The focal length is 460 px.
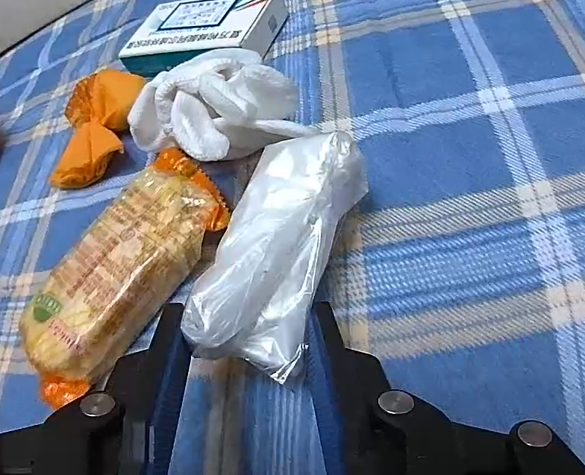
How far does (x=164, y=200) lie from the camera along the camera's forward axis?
0.538 ft

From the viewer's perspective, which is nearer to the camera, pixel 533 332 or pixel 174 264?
pixel 533 332

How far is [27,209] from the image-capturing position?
0.220 metres

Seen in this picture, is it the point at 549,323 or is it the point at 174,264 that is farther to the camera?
the point at 174,264

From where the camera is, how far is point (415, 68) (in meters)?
0.183

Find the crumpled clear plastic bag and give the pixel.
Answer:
(277, 246)

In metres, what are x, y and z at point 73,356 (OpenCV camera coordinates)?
(-0.072, 0.041, 0.139)

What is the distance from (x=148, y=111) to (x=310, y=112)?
0.067m

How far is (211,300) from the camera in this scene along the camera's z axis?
0.114 metres

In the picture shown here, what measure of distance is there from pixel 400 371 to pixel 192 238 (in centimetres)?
8.1

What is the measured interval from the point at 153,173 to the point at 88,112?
80 millimetres

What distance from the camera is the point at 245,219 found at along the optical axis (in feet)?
0.419

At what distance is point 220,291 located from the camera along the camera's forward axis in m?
0.115

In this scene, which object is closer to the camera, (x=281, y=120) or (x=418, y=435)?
(x=418, y=435)

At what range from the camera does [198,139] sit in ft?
0.478

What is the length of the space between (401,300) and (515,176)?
0.059 meters

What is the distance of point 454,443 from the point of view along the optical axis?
0.069m

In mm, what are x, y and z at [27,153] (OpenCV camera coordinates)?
(-165, -51, 251)

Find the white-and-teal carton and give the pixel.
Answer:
[209,24]
